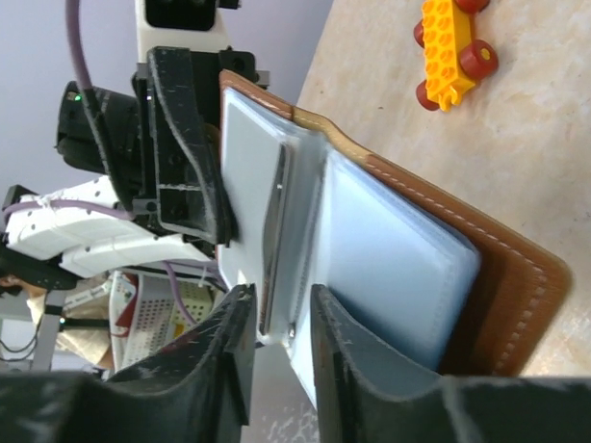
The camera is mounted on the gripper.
Q1. gripper axis vs the thin grey-silver credit cards located at [273, 231]: inside 0.7 cm? True or false?
A1. False.

Q2. Does the TCP fall short of the thin grey-silver credit cards located at [273, 231] after 2.7 cm along its heading? True or false?
A2. False.

